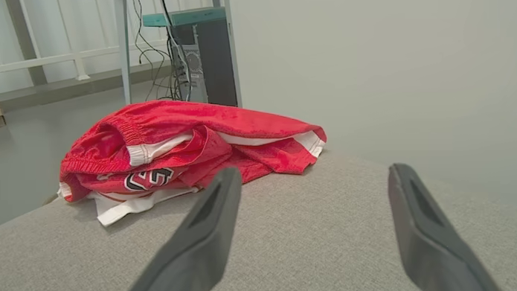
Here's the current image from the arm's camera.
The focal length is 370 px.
1. the depth at the red garment at (158, 146)? (Unit: centimeters) Roughly is fine.
37 centimeters
2. How wide must the gripper open to fit around the red garment at (158, 146)? (Unit: centimeters) Roughly is fine.
10 centimeters
3. Longest side of the red garment at (158, 146) — how long? (Unit: centimeters) Roughly is fine.
31 centimeters
